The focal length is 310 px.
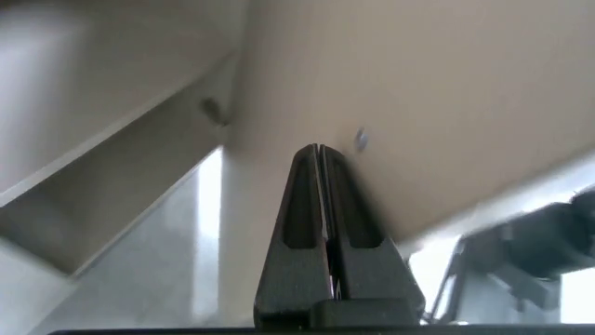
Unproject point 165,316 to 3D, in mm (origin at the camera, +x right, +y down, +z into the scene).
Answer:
(-273, 298, 623)

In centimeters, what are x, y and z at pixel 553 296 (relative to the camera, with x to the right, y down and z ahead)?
(32.5, 15.7, 38.1)

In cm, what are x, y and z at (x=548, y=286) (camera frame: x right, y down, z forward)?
(32.0, 14.4, 38.2)

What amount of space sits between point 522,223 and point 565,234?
0.047m

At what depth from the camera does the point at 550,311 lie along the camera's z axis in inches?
14.85

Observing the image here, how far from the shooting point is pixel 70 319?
565 mm

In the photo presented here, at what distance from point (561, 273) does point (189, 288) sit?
64.9 cm

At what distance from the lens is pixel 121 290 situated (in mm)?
615

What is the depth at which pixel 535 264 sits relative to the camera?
373 millimetres

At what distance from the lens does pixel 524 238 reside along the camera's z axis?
0.379m

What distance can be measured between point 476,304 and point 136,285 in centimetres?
62.0

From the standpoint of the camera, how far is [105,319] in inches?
22.95

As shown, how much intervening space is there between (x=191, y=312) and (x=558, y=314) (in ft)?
2.072

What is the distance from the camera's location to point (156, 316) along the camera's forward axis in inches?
24.35

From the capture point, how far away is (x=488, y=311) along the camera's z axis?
0.381 m

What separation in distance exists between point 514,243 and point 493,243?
24mm

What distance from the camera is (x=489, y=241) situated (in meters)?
0.408
